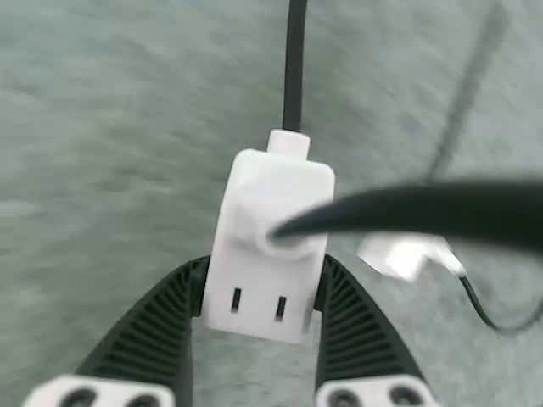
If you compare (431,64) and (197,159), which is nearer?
(197,159)

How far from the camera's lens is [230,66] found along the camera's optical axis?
213mm

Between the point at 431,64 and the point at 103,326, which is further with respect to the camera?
the point at 431,64

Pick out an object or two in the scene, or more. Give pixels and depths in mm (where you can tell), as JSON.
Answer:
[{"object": "blurred white plug", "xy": [408, 254], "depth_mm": 210}, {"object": "black cord", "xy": [423, 213]}, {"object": "two-slot socket", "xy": [270, 213], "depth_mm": 110}]

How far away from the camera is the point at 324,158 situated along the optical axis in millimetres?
228

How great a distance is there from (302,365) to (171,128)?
0.511 feet

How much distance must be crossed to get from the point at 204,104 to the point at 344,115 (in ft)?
0.271

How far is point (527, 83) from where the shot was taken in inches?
10.48

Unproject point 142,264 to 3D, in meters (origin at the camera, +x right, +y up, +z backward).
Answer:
(-0.072, -0.032, -0.202)

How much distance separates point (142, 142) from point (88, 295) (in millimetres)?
83

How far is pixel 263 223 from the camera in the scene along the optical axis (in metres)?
0.110

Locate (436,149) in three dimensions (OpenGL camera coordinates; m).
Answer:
(0.101, 0.035, -0.248)

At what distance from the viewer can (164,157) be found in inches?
8.03

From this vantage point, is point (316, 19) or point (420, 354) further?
point (420, 354)

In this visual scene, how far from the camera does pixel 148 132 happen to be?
20.2cm

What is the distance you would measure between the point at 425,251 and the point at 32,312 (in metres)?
0.220

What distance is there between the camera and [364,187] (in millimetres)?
236

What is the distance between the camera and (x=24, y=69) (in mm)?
187
